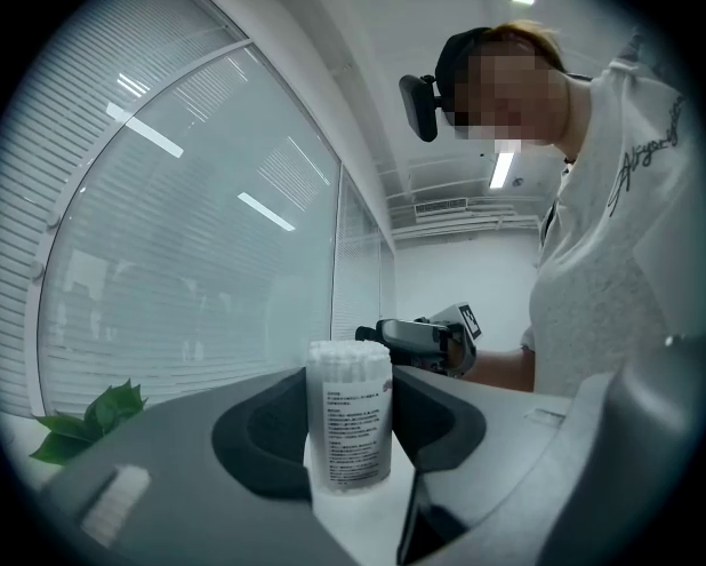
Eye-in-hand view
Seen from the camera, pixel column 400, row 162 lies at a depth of 2.089 metres.
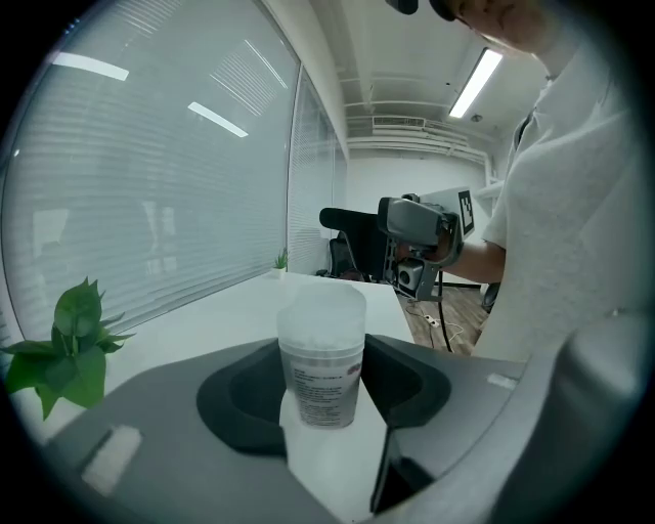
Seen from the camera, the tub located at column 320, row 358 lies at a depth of 0.060 metres.
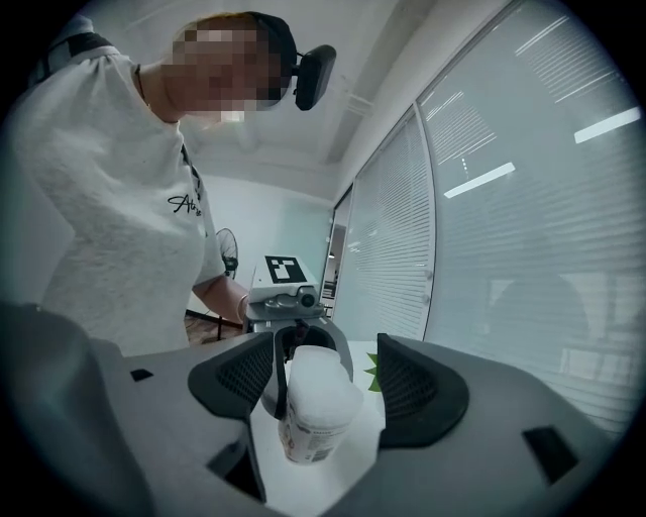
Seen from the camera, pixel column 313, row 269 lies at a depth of 2.285 metres.
